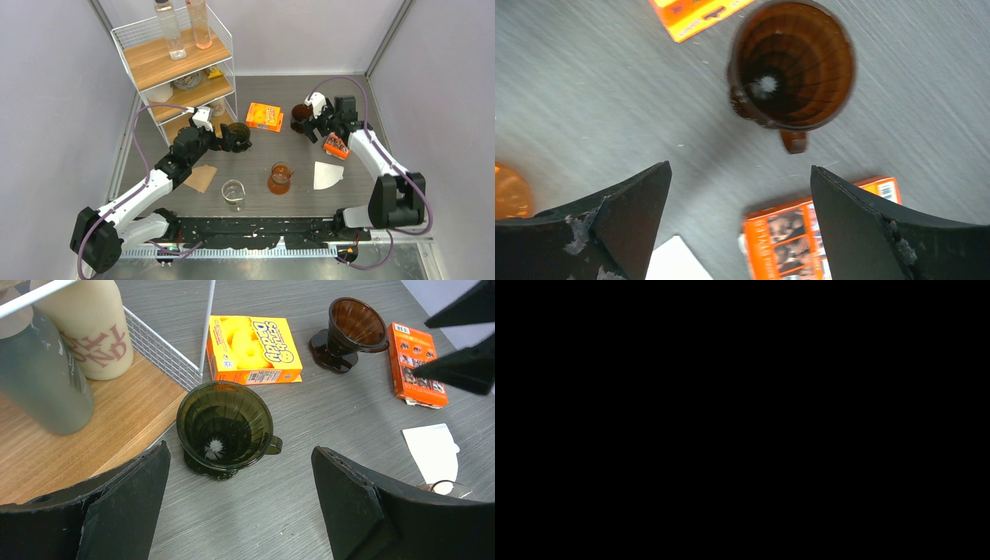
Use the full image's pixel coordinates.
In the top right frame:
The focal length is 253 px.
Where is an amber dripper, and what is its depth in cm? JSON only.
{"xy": [793, 64], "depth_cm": 25.2}
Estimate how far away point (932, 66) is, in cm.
31.7
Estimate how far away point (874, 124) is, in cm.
30.4
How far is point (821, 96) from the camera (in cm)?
22.6
